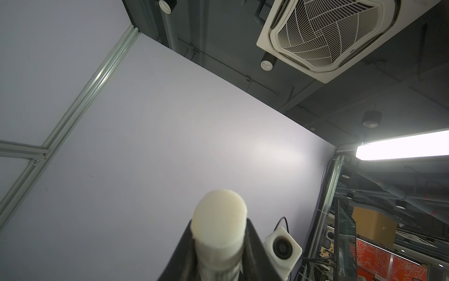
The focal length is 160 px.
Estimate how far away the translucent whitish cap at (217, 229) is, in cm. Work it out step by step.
Actual span ≈ 2.4 cm
Opposite edges: (190, 225), (244, 233)
Apparent span = sqrt((244 - 190)^2 + (233 - 225)^2) = 55 px
Depth = focal length * actual span / apparent span = 160 * 2.4 / 55 = 7.0 cm
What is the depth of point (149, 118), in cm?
62.7
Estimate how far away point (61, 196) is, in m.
0.539
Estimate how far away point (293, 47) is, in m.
1.705
